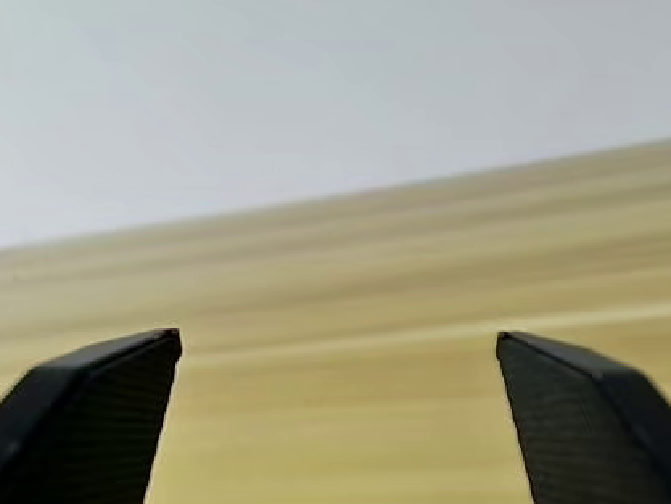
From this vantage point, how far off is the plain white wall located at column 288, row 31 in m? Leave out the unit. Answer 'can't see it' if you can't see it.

0.501

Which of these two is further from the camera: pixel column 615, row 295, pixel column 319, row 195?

pixel column 319, row 195

